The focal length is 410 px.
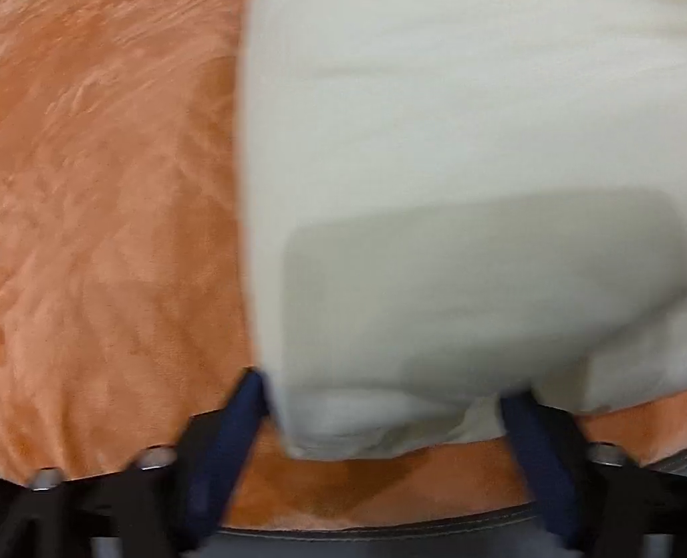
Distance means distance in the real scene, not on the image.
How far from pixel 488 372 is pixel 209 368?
123mm

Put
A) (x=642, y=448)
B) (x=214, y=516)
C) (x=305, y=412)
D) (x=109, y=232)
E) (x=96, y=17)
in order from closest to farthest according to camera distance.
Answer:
(x=214, y=516) → (x=305, y=412) → (x=642, y=448) → (x=109, y=232) → (x=96, y=17)

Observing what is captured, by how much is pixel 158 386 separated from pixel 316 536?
99 mm

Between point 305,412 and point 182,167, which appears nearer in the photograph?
point 305,412

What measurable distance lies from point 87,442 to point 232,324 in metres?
0.094

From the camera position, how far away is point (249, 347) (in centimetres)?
17.5

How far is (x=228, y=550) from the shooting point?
0.161 metres

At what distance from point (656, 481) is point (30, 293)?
10.58 inches

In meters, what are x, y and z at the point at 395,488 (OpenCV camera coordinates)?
(0.020, 0.088, 0.157)

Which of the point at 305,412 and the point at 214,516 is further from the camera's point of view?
the point at 305,412

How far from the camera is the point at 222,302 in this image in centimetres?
18.2

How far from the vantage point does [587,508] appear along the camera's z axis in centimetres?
5.9

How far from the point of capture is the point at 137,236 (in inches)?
7.73

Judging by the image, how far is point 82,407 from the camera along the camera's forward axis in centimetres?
16.1

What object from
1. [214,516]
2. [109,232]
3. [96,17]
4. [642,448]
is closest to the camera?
[214,516]

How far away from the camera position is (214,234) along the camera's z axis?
0.197 meters

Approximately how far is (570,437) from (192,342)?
153mm

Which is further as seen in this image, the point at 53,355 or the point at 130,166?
the point at 130,166

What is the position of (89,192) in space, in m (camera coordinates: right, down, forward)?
(-0.153, -0.049, 0.209)

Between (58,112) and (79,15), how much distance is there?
0.630ft

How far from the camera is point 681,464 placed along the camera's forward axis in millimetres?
157

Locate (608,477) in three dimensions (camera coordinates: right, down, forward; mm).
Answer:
(51, 40, 62)

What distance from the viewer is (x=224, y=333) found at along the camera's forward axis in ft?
0.581
